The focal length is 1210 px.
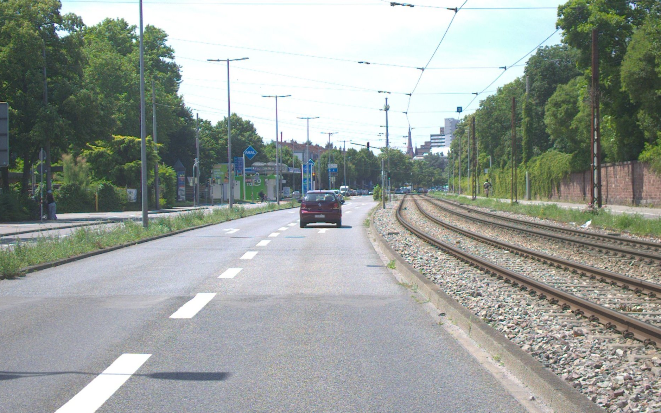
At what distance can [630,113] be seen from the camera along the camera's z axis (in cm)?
6320

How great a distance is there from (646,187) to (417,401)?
5512cm

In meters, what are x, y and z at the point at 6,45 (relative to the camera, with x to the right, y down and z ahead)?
(-19.58, -9.69, 72.81)

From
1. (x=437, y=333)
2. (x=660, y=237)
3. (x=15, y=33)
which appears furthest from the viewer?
(x=15, y=33)

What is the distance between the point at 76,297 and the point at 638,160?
165ft

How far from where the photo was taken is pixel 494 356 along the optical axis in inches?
429

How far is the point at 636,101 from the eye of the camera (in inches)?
2491

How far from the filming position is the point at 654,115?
187 feet

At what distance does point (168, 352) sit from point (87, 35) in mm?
65686

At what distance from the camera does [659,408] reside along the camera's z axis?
778 centimetres

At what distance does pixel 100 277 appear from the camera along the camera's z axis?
21002 millimetres

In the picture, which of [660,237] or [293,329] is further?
[660,237]

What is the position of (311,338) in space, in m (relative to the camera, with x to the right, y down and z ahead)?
(-0.19, 1.36, 12.52)

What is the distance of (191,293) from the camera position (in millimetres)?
17595

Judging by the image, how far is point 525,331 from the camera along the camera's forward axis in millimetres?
11847

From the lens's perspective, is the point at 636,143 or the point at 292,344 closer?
the point at 292,344

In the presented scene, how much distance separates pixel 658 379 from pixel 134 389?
12.9 feet

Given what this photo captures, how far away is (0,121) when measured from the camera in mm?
56711

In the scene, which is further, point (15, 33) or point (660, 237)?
point (15, 33)

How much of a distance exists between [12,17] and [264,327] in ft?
203

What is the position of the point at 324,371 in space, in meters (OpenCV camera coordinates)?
(-0.05, 1.40, 10.25)

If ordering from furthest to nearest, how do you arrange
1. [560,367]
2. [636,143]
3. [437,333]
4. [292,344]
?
[636,143] > [437,333] > [292,344] > [560,367]

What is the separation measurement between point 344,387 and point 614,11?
178 ft
